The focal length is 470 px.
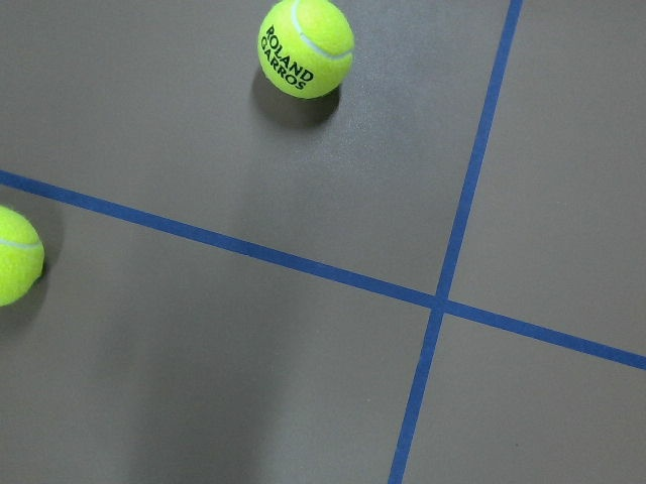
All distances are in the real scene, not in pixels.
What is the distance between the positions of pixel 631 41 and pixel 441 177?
0.21 metres

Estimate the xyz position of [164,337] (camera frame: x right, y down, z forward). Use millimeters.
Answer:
(-115, 70, 338)

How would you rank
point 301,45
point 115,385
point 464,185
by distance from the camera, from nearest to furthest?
point 301,45, point 115,385, point 464,185

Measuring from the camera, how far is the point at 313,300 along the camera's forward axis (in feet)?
1.14

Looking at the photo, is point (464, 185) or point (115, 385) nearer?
point (115, 385)

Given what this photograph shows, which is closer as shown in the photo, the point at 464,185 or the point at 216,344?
the point at 216,344

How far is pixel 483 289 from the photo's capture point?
0.36m

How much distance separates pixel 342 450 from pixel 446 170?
22.5 cm

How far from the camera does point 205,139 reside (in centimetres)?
35.6

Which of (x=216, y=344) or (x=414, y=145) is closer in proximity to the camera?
(x=216, y=344)

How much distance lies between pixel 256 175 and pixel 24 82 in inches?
7.45

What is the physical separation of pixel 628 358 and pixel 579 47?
25.5cm

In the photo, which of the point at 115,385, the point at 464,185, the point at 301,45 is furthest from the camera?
the point at 464,185

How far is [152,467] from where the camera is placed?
1.075 feet

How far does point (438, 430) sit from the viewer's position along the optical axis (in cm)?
34.4

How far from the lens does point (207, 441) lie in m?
0.33

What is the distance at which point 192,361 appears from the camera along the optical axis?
0.34 metres

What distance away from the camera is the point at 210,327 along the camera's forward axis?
341mm

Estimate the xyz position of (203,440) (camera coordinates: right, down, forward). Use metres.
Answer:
(-0.085, 0.143, 0.332)

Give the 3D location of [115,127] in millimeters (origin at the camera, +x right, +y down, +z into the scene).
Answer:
(-157, -85, 352)

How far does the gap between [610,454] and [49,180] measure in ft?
1.54

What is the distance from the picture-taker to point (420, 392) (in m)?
0.35

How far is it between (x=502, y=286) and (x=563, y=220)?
74 millimetres
